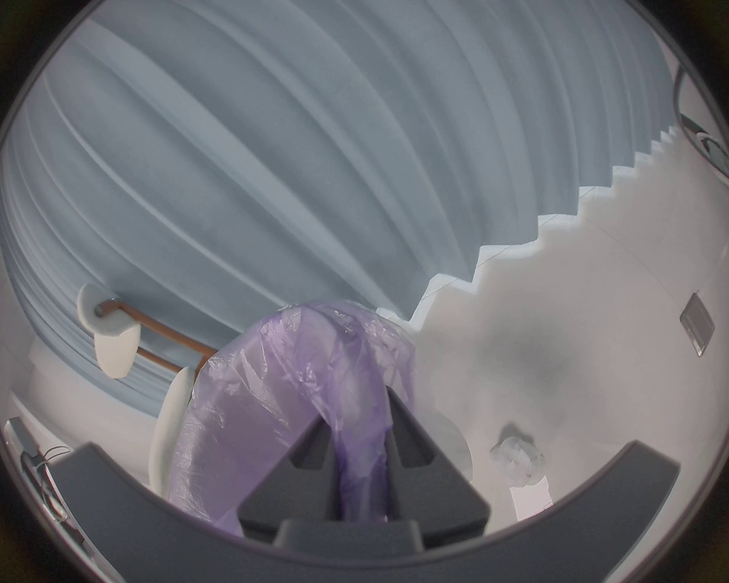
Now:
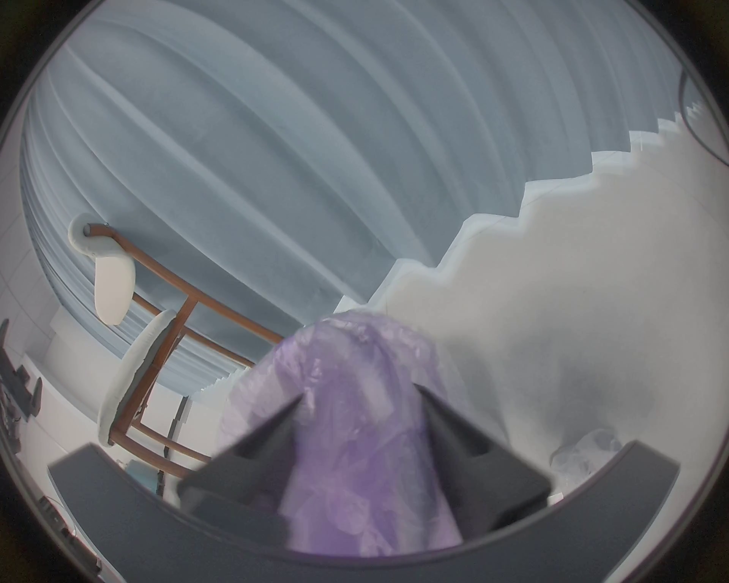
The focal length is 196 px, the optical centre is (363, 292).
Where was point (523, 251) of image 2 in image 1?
[472, 309]
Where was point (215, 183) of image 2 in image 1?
[228, 268]
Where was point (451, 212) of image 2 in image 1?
[420, 276]
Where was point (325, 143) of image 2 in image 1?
[326, 240]
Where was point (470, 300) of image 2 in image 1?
[434, 345]
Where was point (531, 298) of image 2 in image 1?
[475, 346]
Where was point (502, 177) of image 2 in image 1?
[460, 252]
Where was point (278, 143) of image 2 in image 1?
[281, 230]
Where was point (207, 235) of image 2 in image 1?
[217, 301]
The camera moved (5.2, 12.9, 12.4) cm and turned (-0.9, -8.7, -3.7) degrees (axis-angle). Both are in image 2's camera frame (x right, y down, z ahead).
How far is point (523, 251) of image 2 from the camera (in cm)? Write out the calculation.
Match in image 1: (472, 309)
Lens distortion: too large to triangulate
Depth ≈ 29.0 cm
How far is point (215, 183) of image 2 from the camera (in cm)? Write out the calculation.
Match in image 1: (228, 268)
Lens distortion: too large to triangulate
Depth ≈ 28.2 cm
